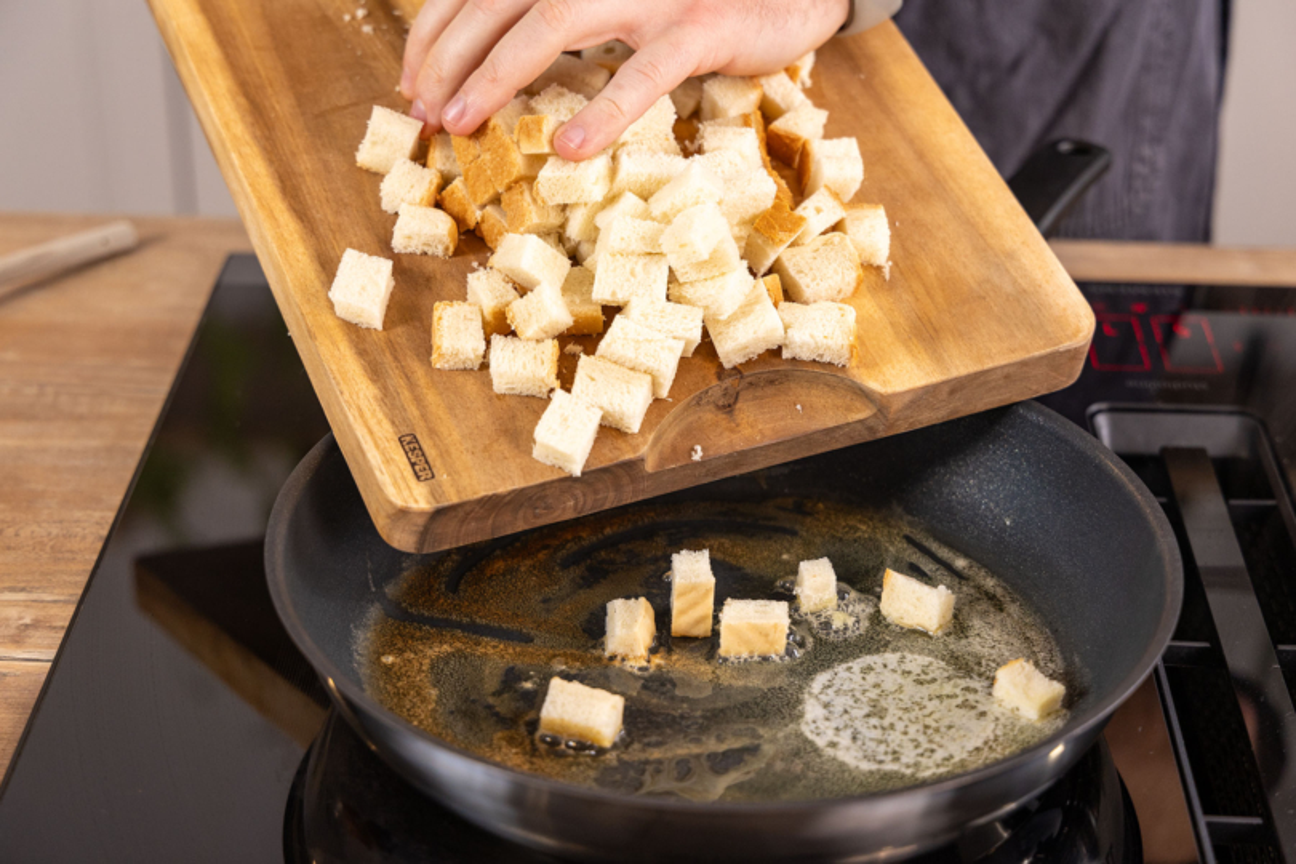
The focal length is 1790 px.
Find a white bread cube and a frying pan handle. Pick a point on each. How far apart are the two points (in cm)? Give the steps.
White bread cube: at (642, 352), depth ~ 57.9 cm
Frying pan handle: at (1058, 180), depth ~ 73.0 cm
Gap in the image plane ~ 18.5 cm
Depth gap = 73.0 - 57.9 = 15.1 cm
Straight-line distance = sqrt(gap in the image plane**2 + depth gap**2) = sqrt(18.5**2 + 15.1**2) = 23.9 cm
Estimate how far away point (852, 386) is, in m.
0.601
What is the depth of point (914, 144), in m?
0.681
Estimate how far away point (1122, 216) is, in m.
0.963
